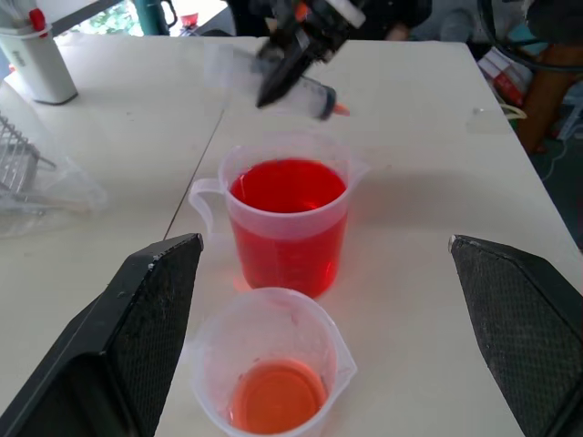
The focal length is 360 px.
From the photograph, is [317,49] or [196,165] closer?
[317,49]

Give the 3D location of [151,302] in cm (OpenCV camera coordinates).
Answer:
(-2.7, 1.6, 6.8)

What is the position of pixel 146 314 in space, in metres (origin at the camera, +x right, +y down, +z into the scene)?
(-0.027, 0.018, 0.066)

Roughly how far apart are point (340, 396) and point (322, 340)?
58mm

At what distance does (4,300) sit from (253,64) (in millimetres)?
279

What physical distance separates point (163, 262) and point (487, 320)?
74 mm

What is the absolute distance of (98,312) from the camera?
61 millimetres

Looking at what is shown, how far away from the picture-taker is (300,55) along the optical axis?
0.873 ft

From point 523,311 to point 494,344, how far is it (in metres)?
0.015

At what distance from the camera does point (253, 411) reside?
22.6 centimetres

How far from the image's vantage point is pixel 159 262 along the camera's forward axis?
0.073 m

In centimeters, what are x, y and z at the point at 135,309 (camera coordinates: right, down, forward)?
(-2.8, 1.6, 6.3)

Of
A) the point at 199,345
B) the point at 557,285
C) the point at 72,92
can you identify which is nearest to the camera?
the point at 557,285

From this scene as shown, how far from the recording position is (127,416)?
6.2cm

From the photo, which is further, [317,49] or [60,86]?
[60,86]

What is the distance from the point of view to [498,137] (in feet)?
1.457

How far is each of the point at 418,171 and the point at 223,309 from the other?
0.282 metres

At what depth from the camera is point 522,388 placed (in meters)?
0.070

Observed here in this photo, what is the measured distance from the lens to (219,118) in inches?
18.81

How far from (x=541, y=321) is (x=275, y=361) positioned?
0.207 metres

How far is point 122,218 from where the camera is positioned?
35.0cm

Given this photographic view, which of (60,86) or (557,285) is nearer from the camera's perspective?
(557,285)

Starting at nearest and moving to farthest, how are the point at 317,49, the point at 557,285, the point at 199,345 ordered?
1. the point at 557,285
2. the point at 199,345
3. the point at 317,49
